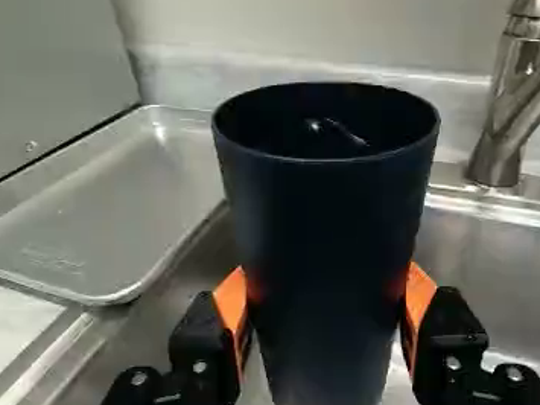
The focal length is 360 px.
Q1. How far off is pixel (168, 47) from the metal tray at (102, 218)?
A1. 11.6 in

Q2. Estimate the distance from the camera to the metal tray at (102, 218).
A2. 15.5 in

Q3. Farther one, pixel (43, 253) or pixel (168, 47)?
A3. pixel (168, 47)

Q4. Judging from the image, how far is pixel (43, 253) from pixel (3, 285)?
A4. 1.5 in

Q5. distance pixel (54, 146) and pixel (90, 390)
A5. 11.4 in

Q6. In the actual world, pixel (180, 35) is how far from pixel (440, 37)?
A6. 14.2 in

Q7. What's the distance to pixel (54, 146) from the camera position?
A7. 17.7 in

